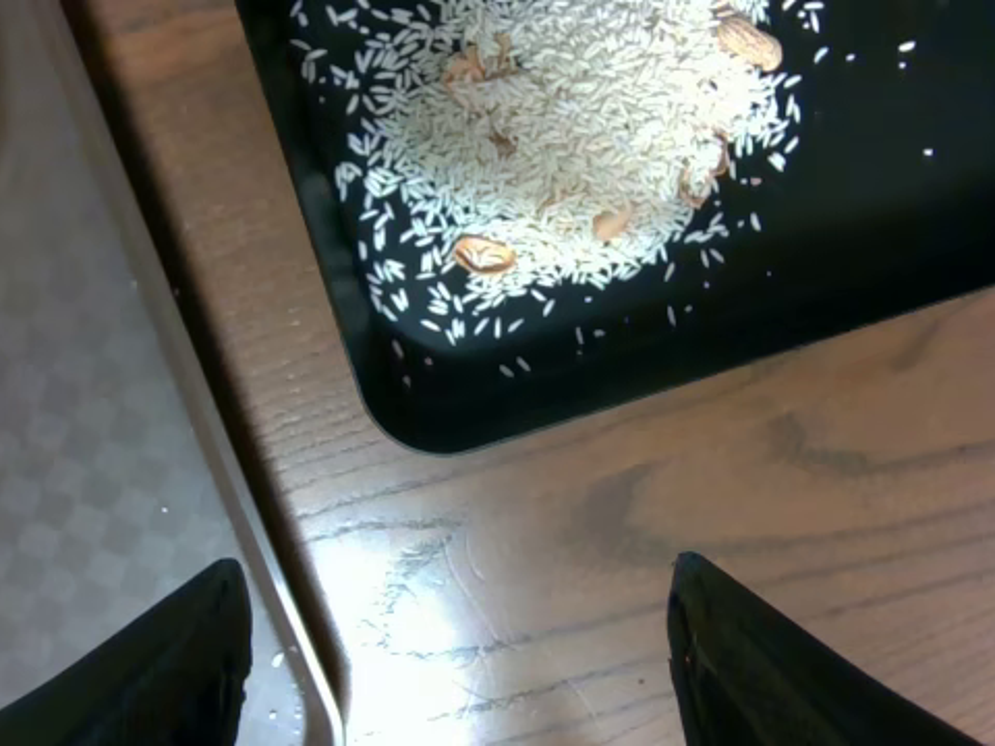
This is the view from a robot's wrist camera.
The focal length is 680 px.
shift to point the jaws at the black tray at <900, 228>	16.1 cm right / 1.8 cm up
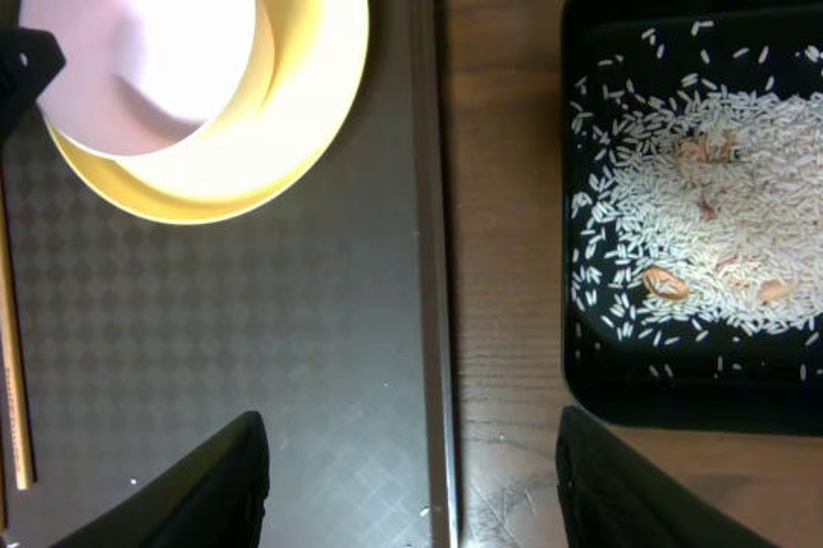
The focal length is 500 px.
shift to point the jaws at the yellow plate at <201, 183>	10.9 cm left / 0.4 cm up
